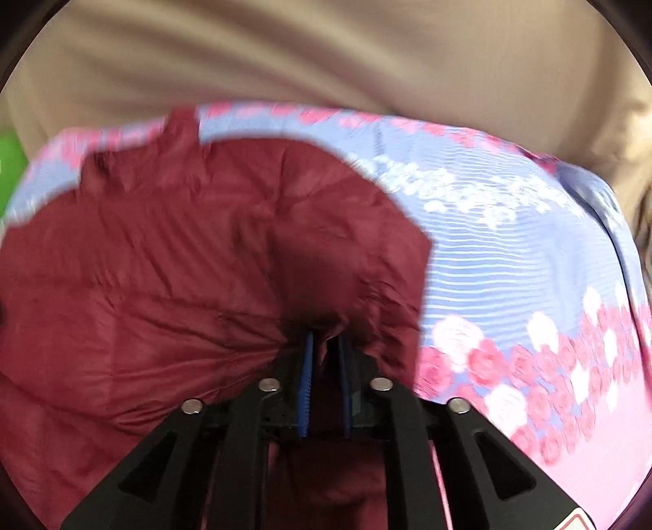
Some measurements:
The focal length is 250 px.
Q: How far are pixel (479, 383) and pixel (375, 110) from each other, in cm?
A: Approximately 32.5 cm.
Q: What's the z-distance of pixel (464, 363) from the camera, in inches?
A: Approximately 5.9 in.
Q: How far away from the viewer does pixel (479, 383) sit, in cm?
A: Approximately 14.2 cm.
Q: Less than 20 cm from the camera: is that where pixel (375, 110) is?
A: No.
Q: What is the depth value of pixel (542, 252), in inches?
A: Approximately 7.7 in.
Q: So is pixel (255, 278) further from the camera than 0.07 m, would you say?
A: Yes.
